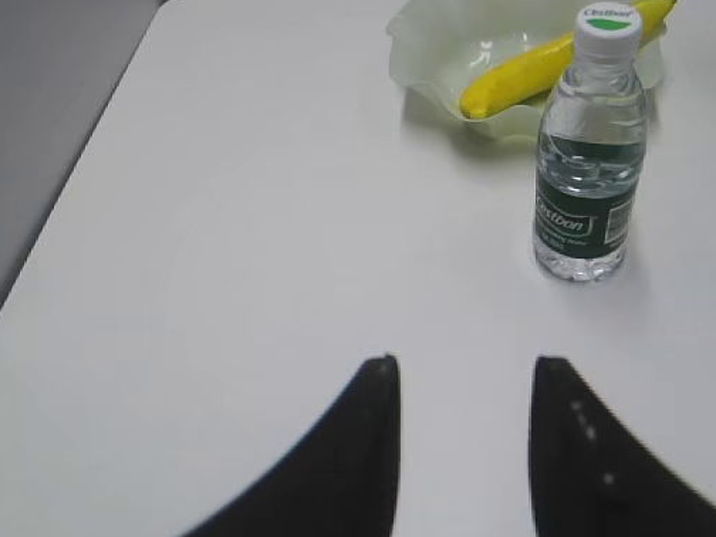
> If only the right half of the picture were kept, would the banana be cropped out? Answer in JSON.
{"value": "no"}
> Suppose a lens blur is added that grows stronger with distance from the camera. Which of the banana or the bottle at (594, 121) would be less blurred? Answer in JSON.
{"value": "the bottle"}
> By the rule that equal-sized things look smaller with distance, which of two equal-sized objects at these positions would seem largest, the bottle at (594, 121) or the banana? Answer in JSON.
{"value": "the bottle"}
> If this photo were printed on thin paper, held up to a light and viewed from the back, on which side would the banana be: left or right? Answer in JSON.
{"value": "left"}
